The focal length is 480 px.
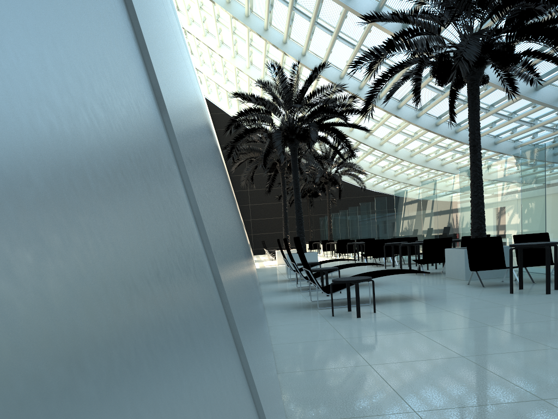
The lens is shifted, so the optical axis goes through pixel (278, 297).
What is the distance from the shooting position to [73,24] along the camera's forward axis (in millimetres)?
617

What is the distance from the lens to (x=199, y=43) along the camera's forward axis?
2912 centimetres

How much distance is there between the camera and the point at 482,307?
21.4ft

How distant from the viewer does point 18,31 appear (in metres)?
0.40

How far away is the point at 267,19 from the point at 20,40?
22133mm

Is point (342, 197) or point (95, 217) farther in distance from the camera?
point (342, 197)

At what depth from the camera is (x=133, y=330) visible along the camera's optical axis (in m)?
0.47

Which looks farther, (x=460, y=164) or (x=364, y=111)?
(x=460, y=164)

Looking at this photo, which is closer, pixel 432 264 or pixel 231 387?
pixel 231 387

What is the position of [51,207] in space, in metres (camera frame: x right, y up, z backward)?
(-0.17, 0.07, -0.36)

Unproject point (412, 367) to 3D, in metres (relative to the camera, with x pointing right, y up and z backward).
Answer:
(1.10, -0.57, -3.92)

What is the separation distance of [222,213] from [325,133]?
13.6 m

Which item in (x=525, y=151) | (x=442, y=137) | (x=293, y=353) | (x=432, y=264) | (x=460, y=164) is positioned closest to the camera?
(x=293, y=353)

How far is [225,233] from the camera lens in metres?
2.57

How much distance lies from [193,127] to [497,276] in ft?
29.0

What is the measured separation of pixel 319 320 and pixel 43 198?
20.2 ft

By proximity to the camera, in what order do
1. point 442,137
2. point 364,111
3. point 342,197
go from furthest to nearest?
1. point 342,197
2. point 442,137
3. point 364,111

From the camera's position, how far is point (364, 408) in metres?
3.07

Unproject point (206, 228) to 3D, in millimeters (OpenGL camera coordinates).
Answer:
(-219, 210, -1431)

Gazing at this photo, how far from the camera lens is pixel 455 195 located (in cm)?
1387

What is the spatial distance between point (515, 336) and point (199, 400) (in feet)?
15.5

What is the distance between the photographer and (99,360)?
0.36 m

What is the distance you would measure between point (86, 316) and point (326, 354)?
14.0 ft
